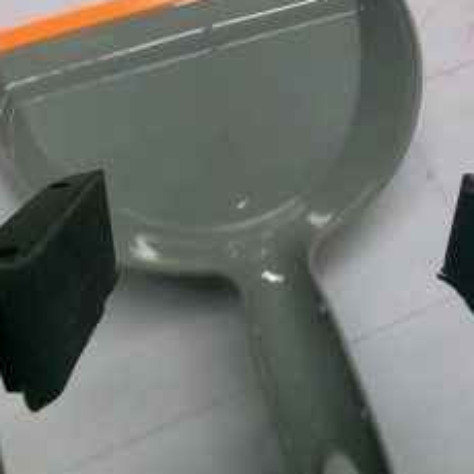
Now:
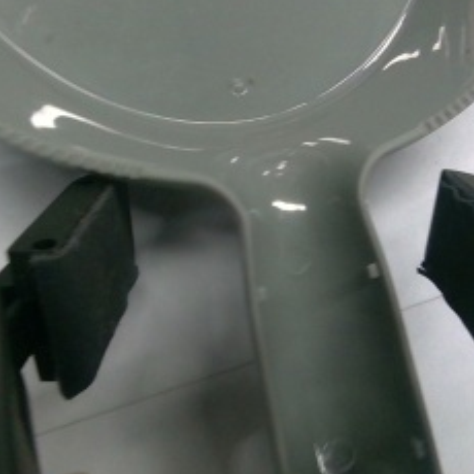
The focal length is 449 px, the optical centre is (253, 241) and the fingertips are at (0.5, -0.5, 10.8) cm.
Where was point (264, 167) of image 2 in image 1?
[254, 254]
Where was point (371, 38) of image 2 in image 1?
[329, 144]
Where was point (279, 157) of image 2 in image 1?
[262, 245]
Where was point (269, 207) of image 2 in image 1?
[259, 279]
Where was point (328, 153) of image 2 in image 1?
[291, 238]
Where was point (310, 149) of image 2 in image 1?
[281, 237]
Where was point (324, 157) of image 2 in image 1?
[289, 242]
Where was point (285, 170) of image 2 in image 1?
[266, 253]
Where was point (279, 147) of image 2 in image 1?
[262, 238]
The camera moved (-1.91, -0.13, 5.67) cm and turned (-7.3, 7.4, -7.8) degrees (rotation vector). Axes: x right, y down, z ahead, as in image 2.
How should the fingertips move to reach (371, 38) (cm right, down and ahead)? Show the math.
Same point in image 1: (329, 144)
Lens distortion: small
With the camera's turn undone = (329, 144) rotated by (7.3, -7.4, 7.8) degrees = (289, 92)
Shift in x = 289 - 371 = -82 px
Pixels from centre = 289 - 253 = 36 px
Depth = (focal length · move right - pixels from centre · move ahead) / shift = (449 · (-1.91) - 36 · 5.67) / (-82) = (-857.59 - 204.12) / (-82) = -1061.71 / (-82) = 12.9 cm
Right of the camera = (x - centre x) · depth / focal length = (371 - 253) · 12.9 / 449 = 3.4 cm
Down from the camera = (y - centre y) · depth / focal length = (38 - 241) · 12.9 / 449 = -5.8 cm
Offset = (right, down, depth) - fingertips = (3.4, -5.8, 12.9) - (0.5, -0.5, 10.8) = (2.9, -5.3, 2.1) cm
Would the fingertips close on that exact spot? no
